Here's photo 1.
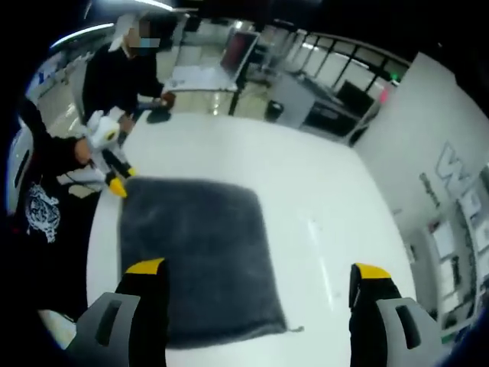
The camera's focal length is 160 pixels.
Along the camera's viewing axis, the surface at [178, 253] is 27.1 centimeters out.
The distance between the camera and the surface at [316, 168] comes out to 60.5 centimeters.
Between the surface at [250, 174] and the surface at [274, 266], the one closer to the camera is the surface at [274, 266].
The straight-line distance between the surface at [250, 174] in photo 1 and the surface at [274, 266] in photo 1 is 25.8 centimeters.
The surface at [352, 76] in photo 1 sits 263.0 centimeters from the camera.
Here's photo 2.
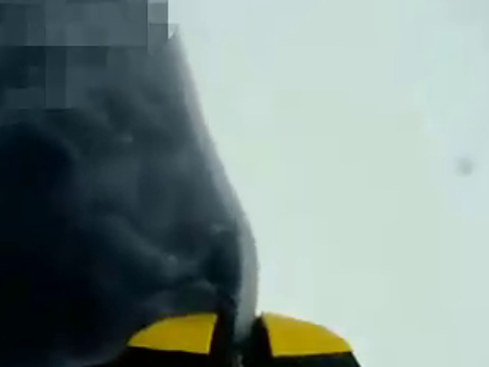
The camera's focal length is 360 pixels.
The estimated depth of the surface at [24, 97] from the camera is 11.1 centimeters.
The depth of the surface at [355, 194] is 16.8 centimeters.
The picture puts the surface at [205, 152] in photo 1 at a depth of 46.0 centimeters.
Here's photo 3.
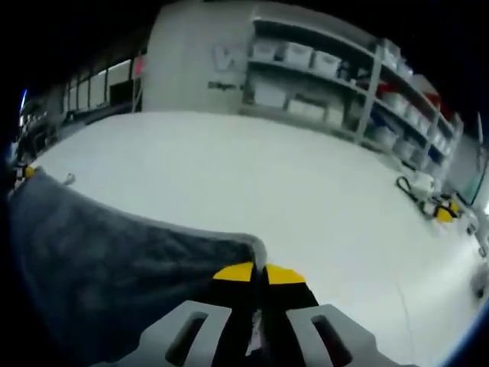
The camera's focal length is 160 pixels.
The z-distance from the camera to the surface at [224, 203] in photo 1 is 37.2 centimeters.
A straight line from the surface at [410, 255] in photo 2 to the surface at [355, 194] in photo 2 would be 4.7 centimeters long.
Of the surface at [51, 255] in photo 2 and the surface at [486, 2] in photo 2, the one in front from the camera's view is the surface at [51, 255] in photo 2.
